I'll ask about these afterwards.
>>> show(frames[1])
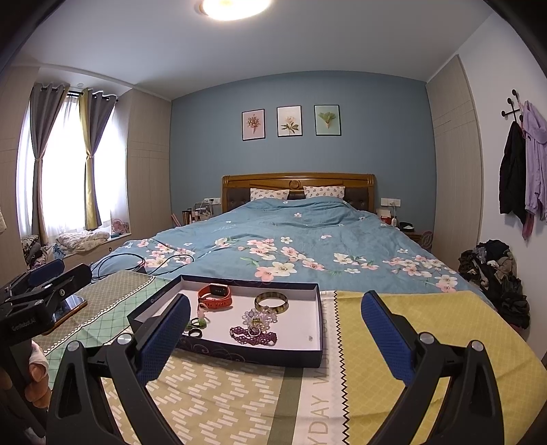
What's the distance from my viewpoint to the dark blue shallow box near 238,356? 0.22 m
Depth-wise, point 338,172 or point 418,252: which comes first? point 418,252
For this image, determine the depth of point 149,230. 2.46 m
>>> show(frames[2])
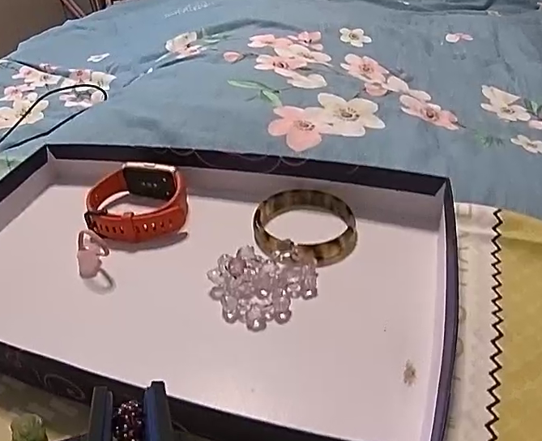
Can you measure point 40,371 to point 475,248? 0.25 m
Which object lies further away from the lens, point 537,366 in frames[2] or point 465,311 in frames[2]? point 465,311 in frames[2]
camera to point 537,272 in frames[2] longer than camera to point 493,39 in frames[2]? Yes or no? no
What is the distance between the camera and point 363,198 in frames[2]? 0.31 m
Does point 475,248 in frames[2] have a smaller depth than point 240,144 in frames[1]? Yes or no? yes
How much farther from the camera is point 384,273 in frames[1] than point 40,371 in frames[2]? 0.47 m
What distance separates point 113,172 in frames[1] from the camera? 2.08 m
